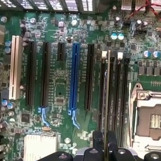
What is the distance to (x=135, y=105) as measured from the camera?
0.850 feet

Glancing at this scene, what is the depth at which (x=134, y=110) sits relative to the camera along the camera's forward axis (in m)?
0.260

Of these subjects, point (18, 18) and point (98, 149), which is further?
point (18, 18)

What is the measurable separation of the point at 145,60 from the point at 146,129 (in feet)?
0.309

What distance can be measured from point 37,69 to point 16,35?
0.056 meters

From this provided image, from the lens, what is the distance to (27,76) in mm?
264

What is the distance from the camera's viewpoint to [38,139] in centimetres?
26.5

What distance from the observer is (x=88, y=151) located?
0.374 ft

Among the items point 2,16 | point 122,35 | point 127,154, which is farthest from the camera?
point 2,16

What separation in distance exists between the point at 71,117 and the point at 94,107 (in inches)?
1.38

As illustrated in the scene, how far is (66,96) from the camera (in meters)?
0.269

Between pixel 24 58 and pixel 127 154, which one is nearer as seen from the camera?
pixel 127 154

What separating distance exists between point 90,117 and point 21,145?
10.9cm

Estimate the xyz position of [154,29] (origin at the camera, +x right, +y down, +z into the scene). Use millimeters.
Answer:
(102, -70, 259)

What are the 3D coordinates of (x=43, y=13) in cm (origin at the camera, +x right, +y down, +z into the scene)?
(-5.1, -9.4, 27.0)

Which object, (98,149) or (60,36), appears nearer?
(98,149)

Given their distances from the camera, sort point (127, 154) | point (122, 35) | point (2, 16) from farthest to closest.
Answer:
1. point (2, 16)
2. point (122, 35)
3. point (127, 154)

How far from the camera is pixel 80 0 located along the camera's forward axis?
0.220 m

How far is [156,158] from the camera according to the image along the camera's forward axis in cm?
10.0

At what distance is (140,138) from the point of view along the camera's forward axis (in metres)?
0.257

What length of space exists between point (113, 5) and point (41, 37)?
4.26 inches

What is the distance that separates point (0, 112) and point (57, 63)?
10.5cm

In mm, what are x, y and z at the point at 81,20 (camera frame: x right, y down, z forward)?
(2, -84, 267)
